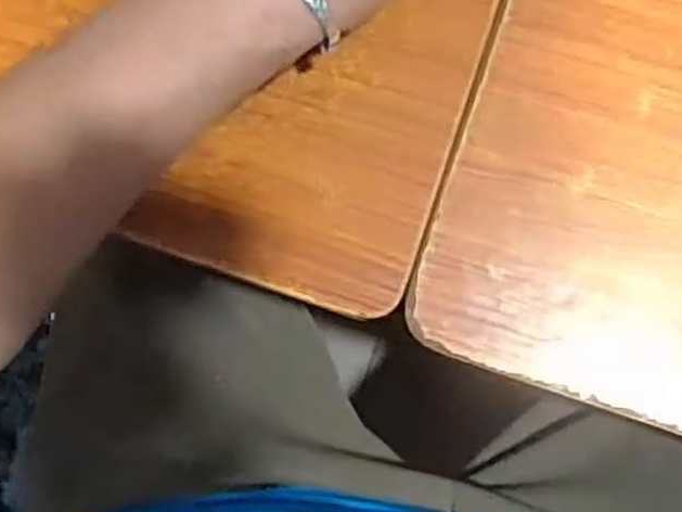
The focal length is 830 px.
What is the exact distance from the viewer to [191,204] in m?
0.374

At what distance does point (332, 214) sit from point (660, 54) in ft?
0.533

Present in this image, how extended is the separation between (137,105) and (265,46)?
0.171ft

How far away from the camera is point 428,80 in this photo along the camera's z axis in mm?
373

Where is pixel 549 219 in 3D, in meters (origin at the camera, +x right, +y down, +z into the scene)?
(0.091, -0.016, 0.361)

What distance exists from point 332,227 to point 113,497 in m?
0.183

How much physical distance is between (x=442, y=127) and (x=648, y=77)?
0.094m

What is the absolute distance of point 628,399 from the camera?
354 mm

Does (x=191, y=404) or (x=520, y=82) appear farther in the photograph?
(x=191, y=404)

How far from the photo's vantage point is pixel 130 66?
292 millimetres

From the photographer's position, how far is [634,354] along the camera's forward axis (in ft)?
1.169

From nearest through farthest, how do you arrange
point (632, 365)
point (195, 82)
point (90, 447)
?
point (195, 82) < point (632, 365) < point (90, 447)

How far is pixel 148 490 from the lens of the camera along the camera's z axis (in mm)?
433

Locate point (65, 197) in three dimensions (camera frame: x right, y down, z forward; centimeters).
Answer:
(-9.6, -2.0, 29.2)

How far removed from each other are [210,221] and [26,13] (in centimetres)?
13.5

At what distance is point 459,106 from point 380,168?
0.045 m

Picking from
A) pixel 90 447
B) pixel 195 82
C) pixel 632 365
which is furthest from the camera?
pixel 90 447

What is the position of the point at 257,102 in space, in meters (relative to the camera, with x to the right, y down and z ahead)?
(-0.038, -0.070, 0.379)

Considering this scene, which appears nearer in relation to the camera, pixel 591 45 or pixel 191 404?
pixel 591 45

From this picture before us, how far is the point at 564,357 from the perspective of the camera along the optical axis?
357mm

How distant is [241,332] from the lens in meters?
0.495

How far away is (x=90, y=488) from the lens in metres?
0.425
